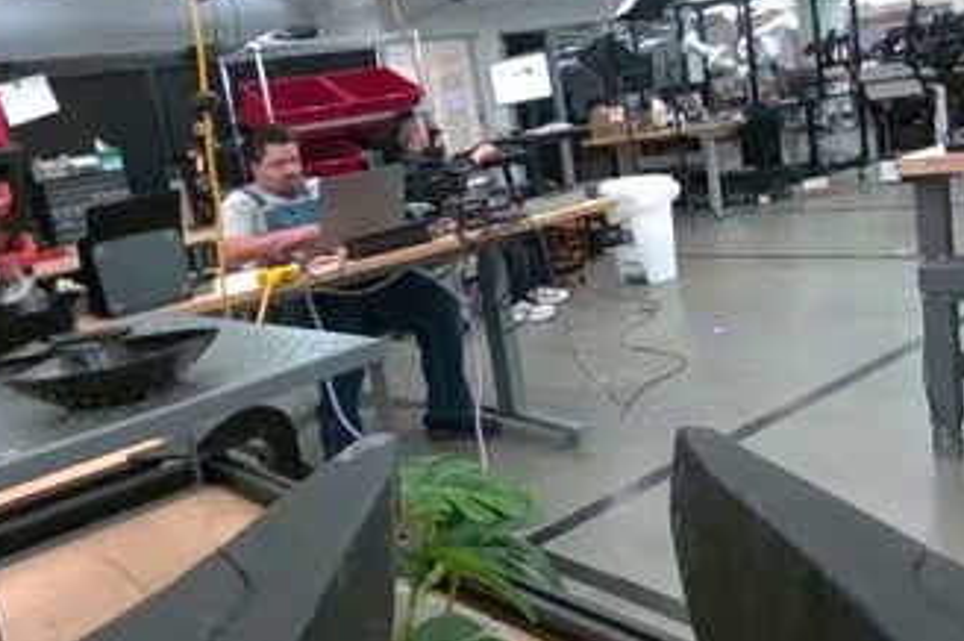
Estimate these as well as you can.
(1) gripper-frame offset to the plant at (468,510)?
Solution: Right by 1 millimetre, down by 134 millimetres and forward by 202 millimetres
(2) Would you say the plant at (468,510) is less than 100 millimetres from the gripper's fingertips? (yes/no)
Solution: No
